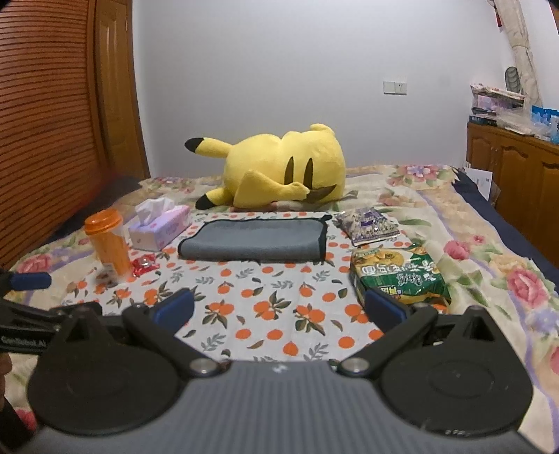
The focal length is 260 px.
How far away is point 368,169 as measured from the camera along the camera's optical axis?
101.1cm

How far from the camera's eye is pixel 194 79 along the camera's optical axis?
5.388 feet

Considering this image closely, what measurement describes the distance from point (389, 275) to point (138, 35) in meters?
2.475

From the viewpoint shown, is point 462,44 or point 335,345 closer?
point 335,345

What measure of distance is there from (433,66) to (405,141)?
631 mm

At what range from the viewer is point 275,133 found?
1753 millimetres

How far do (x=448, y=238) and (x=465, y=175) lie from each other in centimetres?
56.7

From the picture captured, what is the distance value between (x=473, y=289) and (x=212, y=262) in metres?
0.495

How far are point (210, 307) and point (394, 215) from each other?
53.0cm

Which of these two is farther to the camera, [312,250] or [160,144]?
[160,144]

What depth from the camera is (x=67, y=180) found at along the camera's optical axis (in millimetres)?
735

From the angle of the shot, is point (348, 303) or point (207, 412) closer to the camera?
point (207, 412)

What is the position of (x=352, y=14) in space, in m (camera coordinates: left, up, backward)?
(-0.493, 1.483, -1.269)

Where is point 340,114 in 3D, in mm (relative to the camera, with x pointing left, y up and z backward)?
(-410, 791, -1621)

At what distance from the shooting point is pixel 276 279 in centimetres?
43.6

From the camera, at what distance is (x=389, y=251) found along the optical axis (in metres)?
0.410

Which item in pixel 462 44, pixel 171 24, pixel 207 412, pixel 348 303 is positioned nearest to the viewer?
pixel 207 412

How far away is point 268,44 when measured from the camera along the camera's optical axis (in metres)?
1.465

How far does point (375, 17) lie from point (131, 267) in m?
1.980

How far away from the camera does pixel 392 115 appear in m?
1.553

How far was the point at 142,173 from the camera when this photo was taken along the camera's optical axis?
6.239ft

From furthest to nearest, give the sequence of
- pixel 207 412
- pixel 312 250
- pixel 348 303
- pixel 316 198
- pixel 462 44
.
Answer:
pixel 462 44 → pixel 316 198 → pixel 312 250 → pixel 348 303 → pixel 207 412

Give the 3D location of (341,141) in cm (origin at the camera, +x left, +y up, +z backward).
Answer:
(-42.8, 61.3, -170.5)
